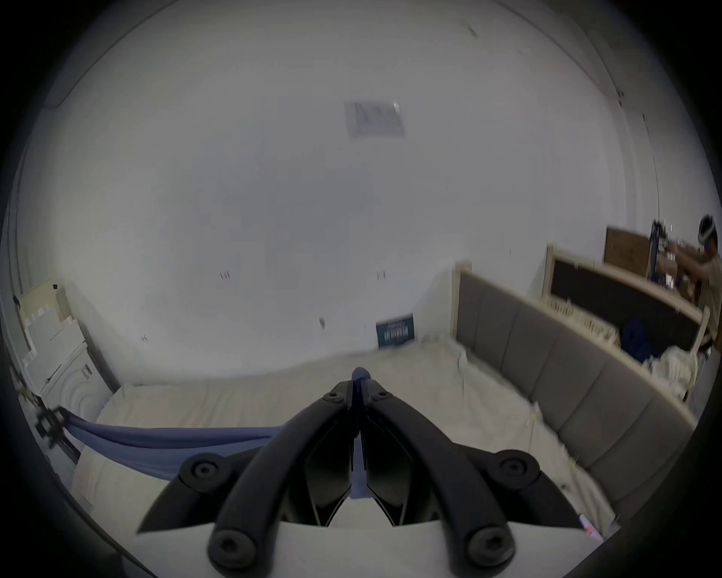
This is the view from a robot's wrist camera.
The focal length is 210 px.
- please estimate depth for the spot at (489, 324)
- Relative to the camera, the spot at (489, 324) sits at a depth of 0.602 meters.
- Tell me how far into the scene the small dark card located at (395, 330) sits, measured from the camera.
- The camera depth at the small dark card located at (395, 330) is 0.945 meters.
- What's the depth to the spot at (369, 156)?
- The depth of the spot at (369, 156) is 0.683 meters.
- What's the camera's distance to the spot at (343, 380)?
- Along the camera's viewing axis, the spot at (343, 380) is 0.735 meters out.
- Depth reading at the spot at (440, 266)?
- From where the picture was taken, the spot at (440, 266) is about 0.891 meters away.
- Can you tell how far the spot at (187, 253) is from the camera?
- The spot at (187, 253) appears at a camera distance of 0.639 meters.
